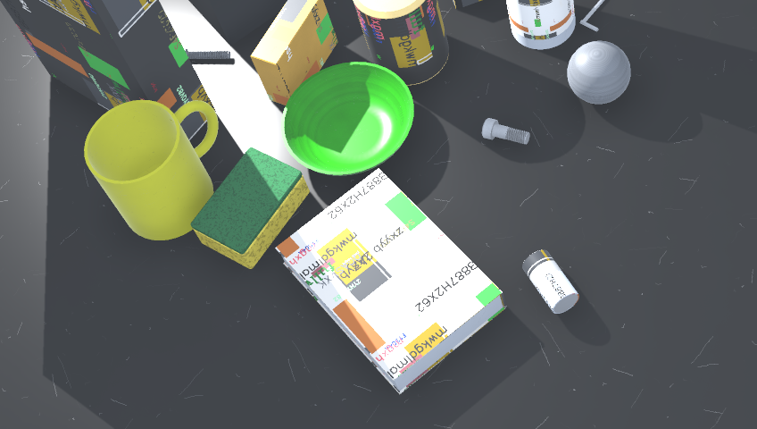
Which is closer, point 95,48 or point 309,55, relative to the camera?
point 95,48

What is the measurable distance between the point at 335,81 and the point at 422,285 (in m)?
0.25

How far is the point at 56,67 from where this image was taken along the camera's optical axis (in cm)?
136.2

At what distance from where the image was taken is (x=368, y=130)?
1.29 metres

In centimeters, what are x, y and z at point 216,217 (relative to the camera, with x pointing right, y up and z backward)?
(-14.5, -0.3, -123.2)

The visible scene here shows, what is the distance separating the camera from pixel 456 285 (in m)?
1.16

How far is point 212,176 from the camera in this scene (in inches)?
51.17

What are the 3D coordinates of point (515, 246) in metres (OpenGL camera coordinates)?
(0.119, -0.028, -1.198)

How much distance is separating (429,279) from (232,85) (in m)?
0.32

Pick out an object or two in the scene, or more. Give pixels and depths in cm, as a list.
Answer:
- bolt [208,54]: 136.5 cm
- battery [550,281]: 114.5 cm

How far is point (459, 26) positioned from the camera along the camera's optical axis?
1333mm

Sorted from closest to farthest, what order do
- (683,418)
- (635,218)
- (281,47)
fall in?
(683,418)
(635,218)
(281,47)

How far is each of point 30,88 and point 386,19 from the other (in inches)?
16.03

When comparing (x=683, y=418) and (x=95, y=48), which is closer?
(x=683, y=418)

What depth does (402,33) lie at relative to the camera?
4.058 ft

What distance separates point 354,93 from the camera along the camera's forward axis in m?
1.31

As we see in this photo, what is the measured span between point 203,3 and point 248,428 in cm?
43.6

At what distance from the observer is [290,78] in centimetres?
129.2
